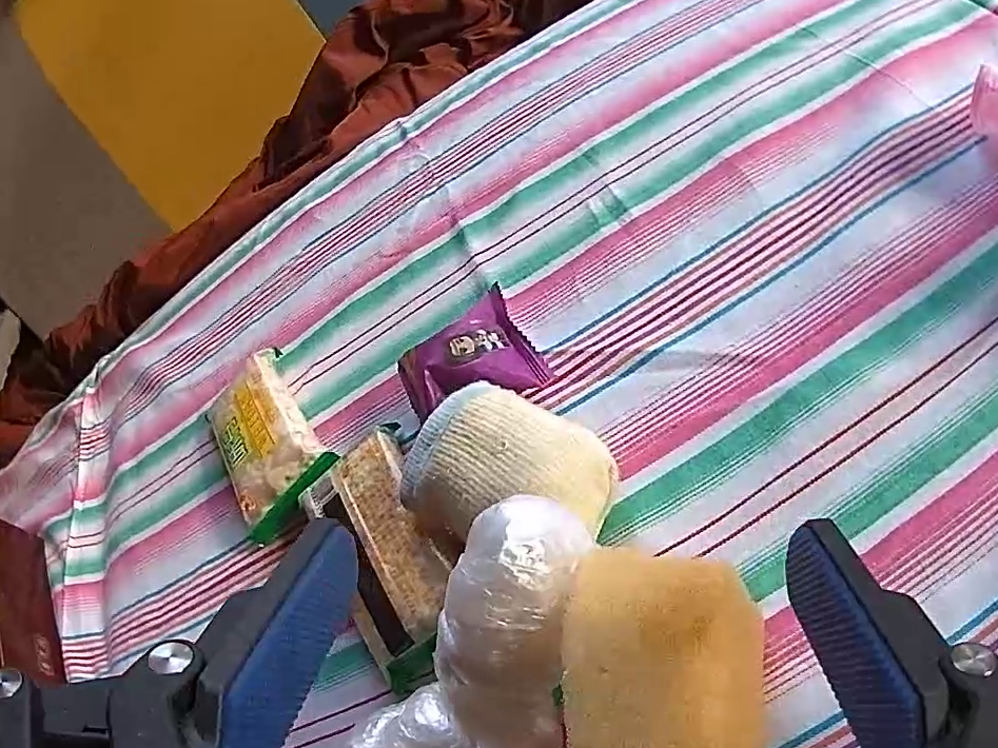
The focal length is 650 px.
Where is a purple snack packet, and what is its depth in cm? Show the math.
Pixel: (481, 343)
Opposite edges: (411, 401), (522, 333)
Size in the image = √((522 − 411)² + (401 − 333)²) = 130 px
Physical size ≈ 5.4 cm
Distance = focal length × physical size / size in the image = 650 × 5.4 / 130 = 27.0 cm
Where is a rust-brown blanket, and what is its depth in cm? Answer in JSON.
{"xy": [399, 48], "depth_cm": 55.5}
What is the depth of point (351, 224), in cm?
38.6
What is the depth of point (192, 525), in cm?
30.2
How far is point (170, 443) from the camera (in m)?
0.349
